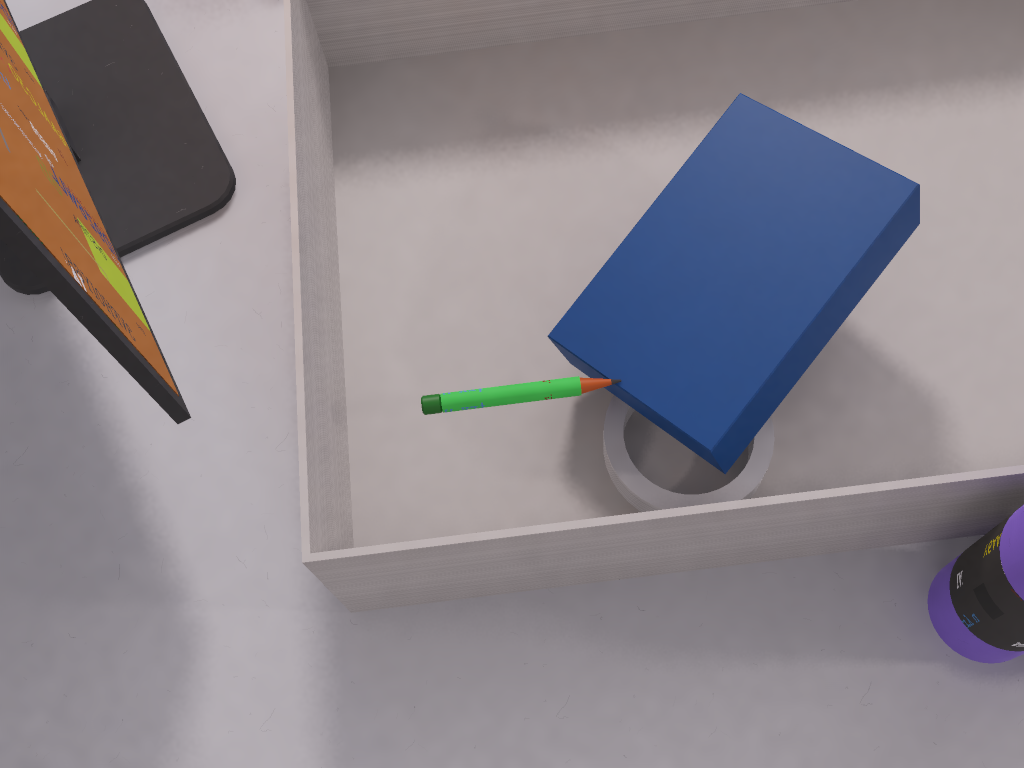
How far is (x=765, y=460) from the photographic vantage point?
62.1 cm

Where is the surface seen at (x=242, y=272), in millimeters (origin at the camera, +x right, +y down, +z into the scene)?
(-181, -75, 723)

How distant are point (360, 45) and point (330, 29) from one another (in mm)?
26

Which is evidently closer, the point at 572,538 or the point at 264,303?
the point at 572,538

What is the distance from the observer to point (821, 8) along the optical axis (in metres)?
0.78

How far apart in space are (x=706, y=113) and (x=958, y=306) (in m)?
0.21

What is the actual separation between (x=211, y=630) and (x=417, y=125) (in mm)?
367

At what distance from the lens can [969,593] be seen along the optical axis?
21.46 inches

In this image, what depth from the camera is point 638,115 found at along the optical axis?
0.75m

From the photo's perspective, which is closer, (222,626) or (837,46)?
(222,626)

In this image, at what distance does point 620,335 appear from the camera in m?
0.60

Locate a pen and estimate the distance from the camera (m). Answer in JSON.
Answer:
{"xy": [511, 394], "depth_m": 0.587}

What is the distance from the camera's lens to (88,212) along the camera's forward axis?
590 millimetres

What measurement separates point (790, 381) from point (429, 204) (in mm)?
277

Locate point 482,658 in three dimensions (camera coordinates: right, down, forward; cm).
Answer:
(-1.7, 15.6, 61.3)

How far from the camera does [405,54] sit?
0.78 metres

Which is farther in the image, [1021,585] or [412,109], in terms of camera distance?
[412,109]

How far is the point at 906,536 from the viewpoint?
0.61 metres
